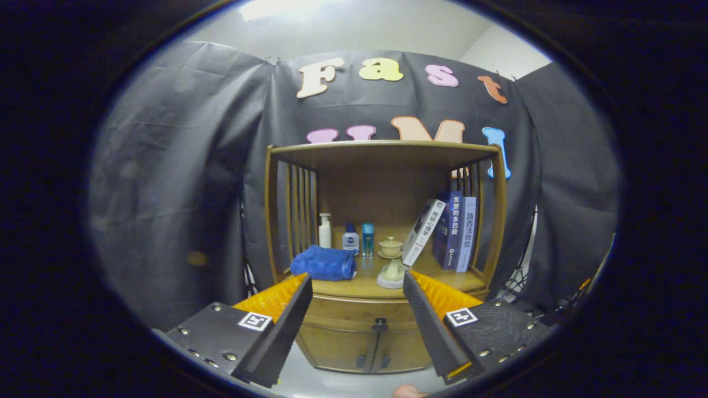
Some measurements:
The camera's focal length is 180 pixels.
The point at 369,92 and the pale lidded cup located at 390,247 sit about eight hundred five millimetres from each other.
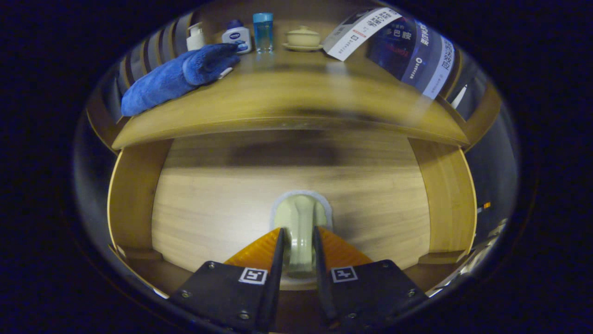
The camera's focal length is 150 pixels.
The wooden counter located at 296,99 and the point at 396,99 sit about one hundred twenty-four millimetres from each other.
